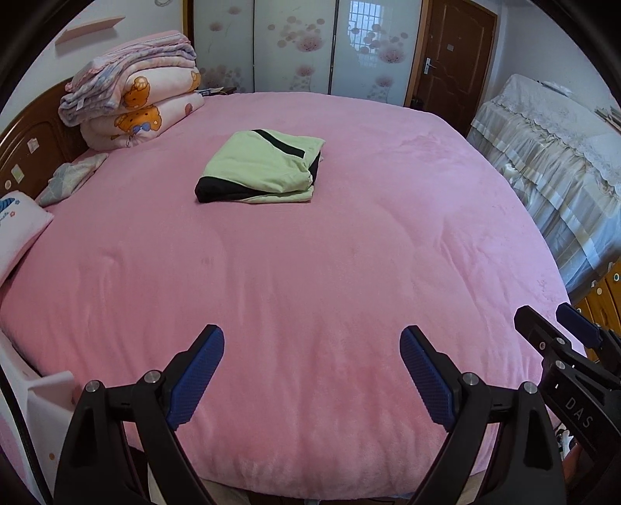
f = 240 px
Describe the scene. A large bed with a pink cover fills the view, with a folded light green and black cloth item lying on it and a stack of folded bedding near the headboard. Behind it are frosted panels with a flower pattern and a brown door, and a piece of furniture draped with a pale cover stands to the right. Black gripper jaws with blue pads reach in from the bottom.
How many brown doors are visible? There is one brown door.
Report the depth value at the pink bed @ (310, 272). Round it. About 37 centimeters.
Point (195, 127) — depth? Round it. About 85 centimeters.
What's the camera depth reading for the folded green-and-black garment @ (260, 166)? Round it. About 48 centimeters.
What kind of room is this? A bedroom.
